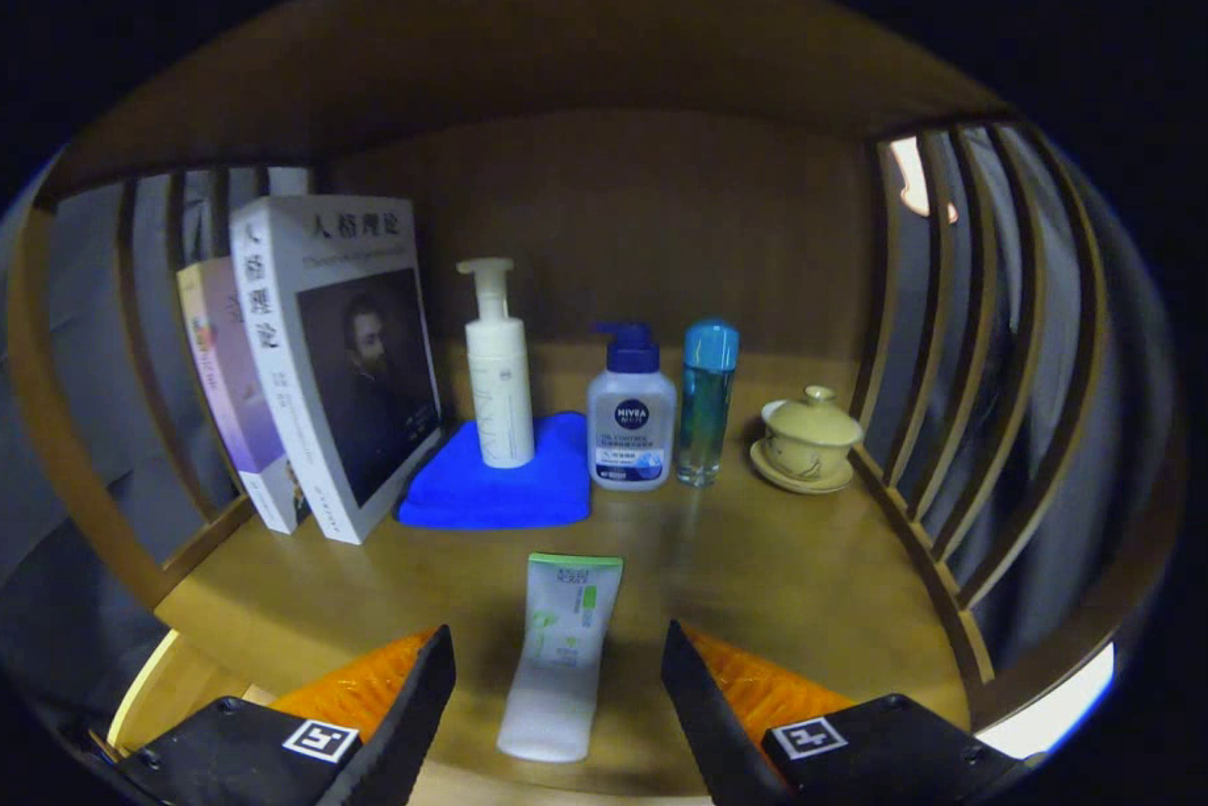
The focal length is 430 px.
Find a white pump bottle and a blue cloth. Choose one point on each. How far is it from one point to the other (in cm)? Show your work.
White pump bottle: at (498, 374), depth ~ 28.8 cm
Blue cloth: at (469, 496), depth ~ 28.7 cm
Gap in the image plane ~ 9.8 cm
Depth gap = 28.8 - 28.7 = 0.1 cm
Distance = sqrt(gap in the image plane**2 + depth gap**2) = sqrt(9.8**2 + 0.1**2) = 9.8 cm
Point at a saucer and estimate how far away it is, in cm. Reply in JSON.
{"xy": [785, 483], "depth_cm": 29.3}
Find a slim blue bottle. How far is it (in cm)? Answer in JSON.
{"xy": [709, 341], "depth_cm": 25.1}
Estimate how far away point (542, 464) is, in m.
0.31
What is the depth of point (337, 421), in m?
0.24
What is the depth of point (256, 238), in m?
0.15
